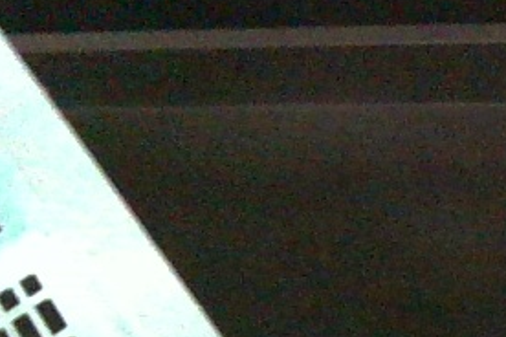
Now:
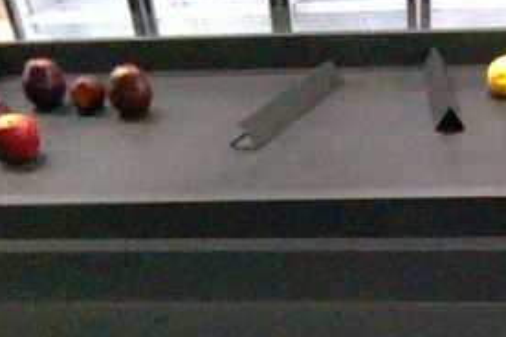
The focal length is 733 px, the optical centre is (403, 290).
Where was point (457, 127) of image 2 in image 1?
out of view
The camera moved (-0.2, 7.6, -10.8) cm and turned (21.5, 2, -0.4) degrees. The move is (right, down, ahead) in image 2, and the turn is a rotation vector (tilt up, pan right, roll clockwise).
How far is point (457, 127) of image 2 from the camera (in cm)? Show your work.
Same point in image 1: out of view, so can't triangulate
Depth by eye: about 122.6 cm
